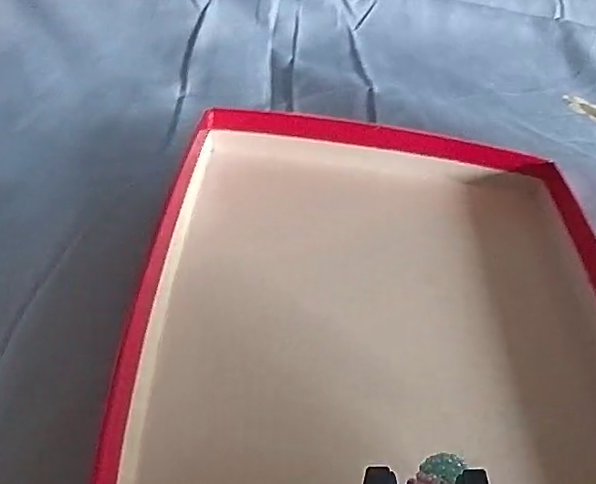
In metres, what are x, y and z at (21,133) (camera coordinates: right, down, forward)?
(-0.192, -0.080, 0.352)

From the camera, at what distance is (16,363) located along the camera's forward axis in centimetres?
20.2

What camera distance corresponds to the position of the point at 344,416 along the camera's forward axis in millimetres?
202

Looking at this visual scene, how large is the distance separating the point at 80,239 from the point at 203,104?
17.0cm

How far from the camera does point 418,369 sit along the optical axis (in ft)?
0.726

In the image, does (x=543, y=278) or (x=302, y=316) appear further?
(x=543, y=278)

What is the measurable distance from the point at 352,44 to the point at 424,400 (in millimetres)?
328

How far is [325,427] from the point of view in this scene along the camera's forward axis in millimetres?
197

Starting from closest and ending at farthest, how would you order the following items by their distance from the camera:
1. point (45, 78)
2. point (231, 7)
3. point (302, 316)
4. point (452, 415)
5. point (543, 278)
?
point (452, 415), point (302, 316), point (543, 278), point (45, 78), point (231, 7)

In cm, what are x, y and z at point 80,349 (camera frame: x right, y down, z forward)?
(-8.8, 3.8, 21.0)

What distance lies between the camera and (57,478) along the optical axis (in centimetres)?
17.0

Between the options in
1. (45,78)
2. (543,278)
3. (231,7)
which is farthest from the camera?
(231,7)

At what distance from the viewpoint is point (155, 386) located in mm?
205

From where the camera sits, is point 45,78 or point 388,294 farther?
point 45,78

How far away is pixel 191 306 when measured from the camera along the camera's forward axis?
237 millimetres

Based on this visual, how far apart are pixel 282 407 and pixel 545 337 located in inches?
5.03

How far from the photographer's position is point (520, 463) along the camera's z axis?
0.189 metres

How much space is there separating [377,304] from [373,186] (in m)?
0.090

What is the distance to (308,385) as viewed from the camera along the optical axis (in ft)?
0.693

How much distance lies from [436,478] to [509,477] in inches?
3.61

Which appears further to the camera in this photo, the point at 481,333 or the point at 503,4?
the point at 503,4

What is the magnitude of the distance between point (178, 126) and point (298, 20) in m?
0.152

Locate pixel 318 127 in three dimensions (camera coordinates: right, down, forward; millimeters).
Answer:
(10, -66, 320)
